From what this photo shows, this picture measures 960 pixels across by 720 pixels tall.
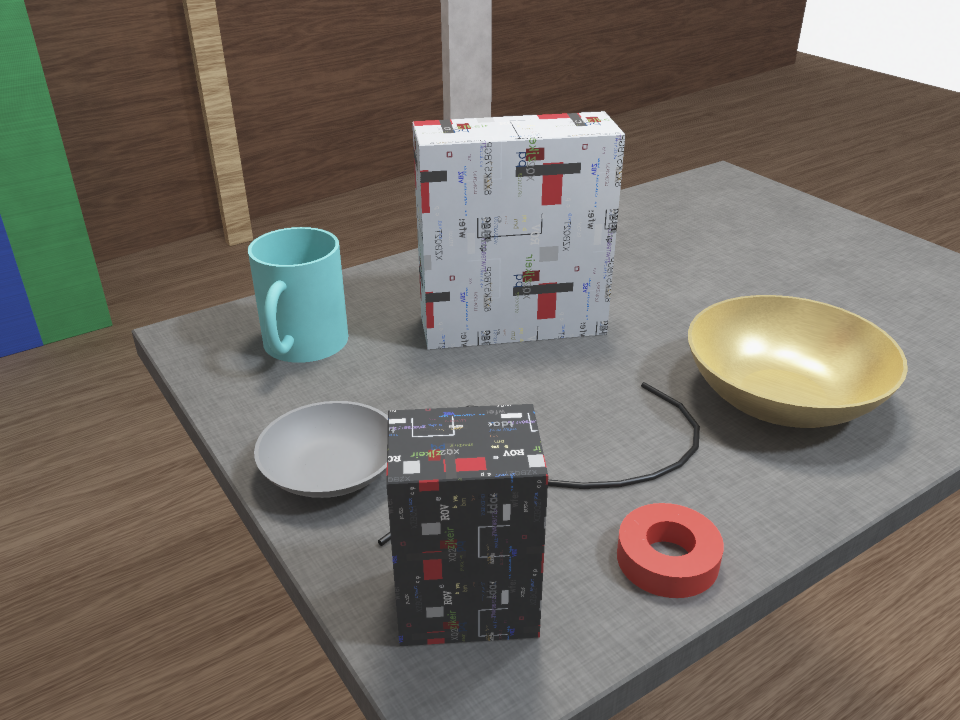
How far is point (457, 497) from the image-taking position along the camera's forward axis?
0.456m

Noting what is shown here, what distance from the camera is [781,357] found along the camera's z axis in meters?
0.767

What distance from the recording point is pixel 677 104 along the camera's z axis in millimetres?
4509

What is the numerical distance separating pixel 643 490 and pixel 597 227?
0.242 metres

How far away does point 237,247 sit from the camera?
3109mm

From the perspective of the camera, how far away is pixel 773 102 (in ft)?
14.876

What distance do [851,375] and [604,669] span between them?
37.0cm

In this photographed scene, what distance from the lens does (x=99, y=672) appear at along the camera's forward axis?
161.0 cm

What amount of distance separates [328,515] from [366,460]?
5.9 centimetres

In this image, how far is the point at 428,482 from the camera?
44.9 cm

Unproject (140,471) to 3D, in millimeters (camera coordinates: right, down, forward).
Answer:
(-817, 268, 2086)

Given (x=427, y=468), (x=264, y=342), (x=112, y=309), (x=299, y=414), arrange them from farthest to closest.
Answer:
(x=112, y=309) > (x=264, y=342) > (x=299, y=414) > (x=427, y=468)

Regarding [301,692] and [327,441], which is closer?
[327,441]

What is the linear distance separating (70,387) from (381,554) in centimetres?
208.8

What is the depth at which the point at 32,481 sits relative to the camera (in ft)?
6.748

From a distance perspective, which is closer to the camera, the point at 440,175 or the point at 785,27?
the point at 440,175

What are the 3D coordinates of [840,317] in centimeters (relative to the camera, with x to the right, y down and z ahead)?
(31.3, -3.7, 75.2)

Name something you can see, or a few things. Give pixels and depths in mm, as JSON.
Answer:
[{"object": "box", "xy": [466, 522], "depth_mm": 467}, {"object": "bowl", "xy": [324, 448], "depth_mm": 669}]
